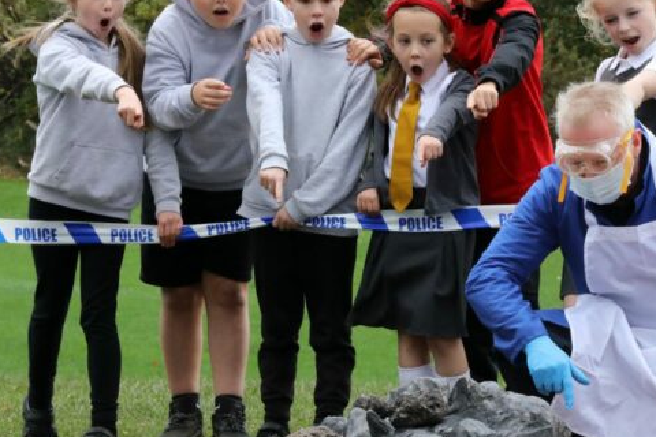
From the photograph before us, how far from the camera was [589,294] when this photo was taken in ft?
21.7

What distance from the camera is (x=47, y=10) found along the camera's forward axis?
51.6m

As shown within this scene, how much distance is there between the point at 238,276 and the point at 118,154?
0.81 meters

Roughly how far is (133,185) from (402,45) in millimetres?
1393

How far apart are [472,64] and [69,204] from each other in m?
1.89

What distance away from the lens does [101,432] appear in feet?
26.3

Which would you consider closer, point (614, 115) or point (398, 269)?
point (614, 115)

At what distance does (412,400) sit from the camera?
5851 millimetres

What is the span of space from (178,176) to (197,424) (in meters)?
1.22

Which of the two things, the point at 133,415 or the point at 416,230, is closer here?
the point at 416,230

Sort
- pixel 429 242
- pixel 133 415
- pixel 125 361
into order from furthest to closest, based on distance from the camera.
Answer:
pixel 125 361 > pixel 133 415 > pixel 429 242

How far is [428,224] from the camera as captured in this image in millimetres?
7529

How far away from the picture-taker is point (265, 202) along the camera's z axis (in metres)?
7.81

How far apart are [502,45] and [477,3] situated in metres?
0.30

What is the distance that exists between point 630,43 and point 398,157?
1.13m

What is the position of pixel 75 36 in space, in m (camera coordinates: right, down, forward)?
(-1.13, -0.82, 8.04)

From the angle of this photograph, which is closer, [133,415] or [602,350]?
[602,350]

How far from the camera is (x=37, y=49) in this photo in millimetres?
8165

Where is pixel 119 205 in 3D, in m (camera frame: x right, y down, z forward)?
(-0.92, -0.06, 7.91)

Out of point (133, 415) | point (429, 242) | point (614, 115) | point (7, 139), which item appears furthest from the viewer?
point (7, 139)

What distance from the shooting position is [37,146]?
329 inches

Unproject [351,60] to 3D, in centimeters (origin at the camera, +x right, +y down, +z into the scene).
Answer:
(11, -69, 781)

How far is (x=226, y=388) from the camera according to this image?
8293mm
